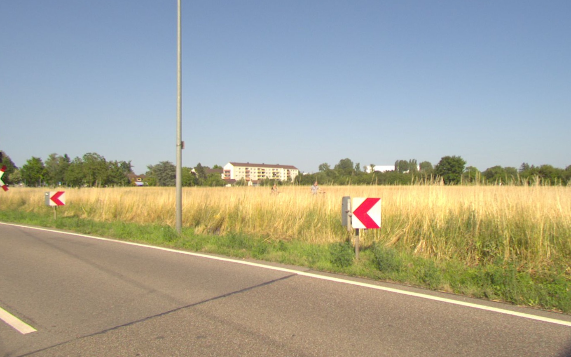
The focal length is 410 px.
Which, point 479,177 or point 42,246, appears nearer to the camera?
point 479,177

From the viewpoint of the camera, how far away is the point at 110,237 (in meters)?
11.3

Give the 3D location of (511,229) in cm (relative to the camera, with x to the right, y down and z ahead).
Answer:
(344, 75, 616)

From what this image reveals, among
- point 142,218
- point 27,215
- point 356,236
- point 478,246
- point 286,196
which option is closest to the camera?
point 478,246

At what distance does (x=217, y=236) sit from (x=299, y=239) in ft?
8.24

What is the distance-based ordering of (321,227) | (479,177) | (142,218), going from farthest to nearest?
1. (142,218)
2. (321,227)
3. (479,177)

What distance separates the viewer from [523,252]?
616 cm

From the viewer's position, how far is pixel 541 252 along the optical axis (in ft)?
19.2

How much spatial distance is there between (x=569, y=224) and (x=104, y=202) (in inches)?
592

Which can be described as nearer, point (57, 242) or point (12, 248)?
point (12, 248)

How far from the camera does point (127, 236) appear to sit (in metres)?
11.0

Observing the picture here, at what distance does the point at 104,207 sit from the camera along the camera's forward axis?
15873 millimetres

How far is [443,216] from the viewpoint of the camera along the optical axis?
8.07 meters

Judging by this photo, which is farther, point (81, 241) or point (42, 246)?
point (81, 241)

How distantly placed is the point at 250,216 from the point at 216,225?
0.96 m

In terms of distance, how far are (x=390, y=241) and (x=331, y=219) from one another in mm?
1706

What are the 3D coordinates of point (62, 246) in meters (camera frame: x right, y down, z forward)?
(-5.19, 1.54, 9.78)

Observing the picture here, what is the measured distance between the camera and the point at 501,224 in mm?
6388

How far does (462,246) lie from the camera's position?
6.89m

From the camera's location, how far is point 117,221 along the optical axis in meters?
14.6

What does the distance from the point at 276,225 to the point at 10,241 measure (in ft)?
22.3

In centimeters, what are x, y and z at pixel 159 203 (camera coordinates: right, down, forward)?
(-475, 91, 1565)

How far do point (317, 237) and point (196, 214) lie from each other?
4.62m
